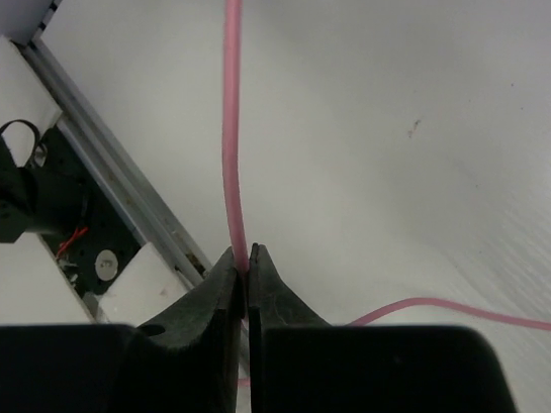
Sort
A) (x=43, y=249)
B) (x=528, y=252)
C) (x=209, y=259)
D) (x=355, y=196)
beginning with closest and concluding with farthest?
(x=528, y=252)
(x=355, y=196)
(x=209, y=259)
(x=43, y=249)

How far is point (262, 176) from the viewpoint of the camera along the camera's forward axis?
1.047 feet

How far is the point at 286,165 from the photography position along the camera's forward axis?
311 mm

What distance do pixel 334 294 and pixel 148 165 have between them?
213 millimetres

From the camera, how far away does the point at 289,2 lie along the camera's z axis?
1.059 ft

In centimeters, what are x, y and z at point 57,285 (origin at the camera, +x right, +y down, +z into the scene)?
(-23.7, 8.6, 42.3)

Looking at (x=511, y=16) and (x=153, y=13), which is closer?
(x=511, y=16)

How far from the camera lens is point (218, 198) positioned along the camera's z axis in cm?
33.6

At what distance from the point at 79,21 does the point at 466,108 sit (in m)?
0.43

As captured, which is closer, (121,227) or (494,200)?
(494,200)

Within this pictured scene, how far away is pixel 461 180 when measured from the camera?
254 millimetres

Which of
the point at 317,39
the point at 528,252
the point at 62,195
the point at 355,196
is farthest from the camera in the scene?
the point at 62,195

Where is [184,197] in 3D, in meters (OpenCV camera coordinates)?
(-0.081, -0.008, 0.353)

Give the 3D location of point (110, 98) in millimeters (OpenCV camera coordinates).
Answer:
(-173, -114, 412)

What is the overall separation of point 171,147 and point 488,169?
25.8cm

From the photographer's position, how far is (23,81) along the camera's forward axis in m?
0.48

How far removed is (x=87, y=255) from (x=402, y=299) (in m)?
0.31

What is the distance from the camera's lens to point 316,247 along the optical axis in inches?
11.54

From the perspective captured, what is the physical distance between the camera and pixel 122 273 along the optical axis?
375 mm

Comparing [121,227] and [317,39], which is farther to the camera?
[121,227]

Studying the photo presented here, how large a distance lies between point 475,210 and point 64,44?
0.47 metres

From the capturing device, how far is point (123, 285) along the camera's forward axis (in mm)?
373

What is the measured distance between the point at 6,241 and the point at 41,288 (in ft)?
0.37
